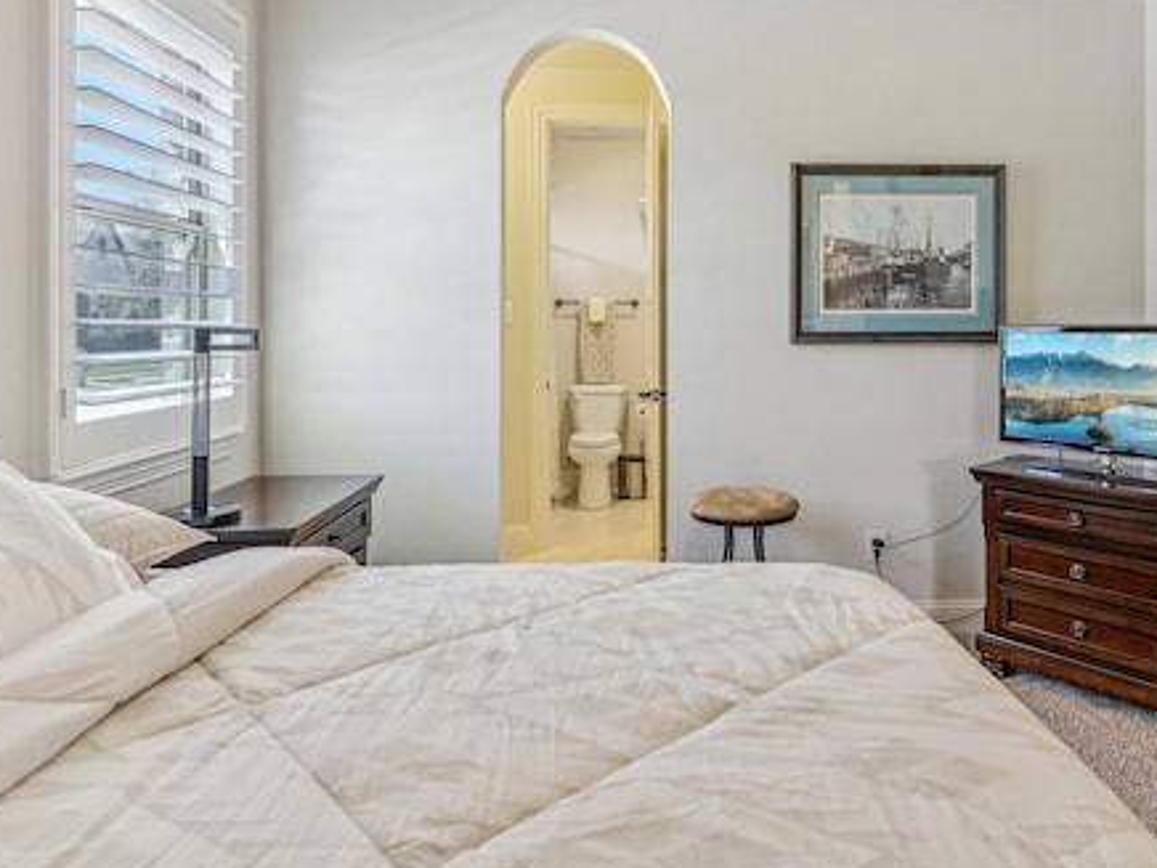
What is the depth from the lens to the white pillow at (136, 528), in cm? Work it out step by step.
Edges: (42, 485), (188, 549)
Real size across the line of sight: about 31.5 cm
Size in pixels = sqrt((188 - 42)^2 + (549 - 485)^2) = 159 px
Focal length: about 780 px
Distance = focal length * real size / size in pixels = 780 * 31.5 / 159 = 154.5 cm
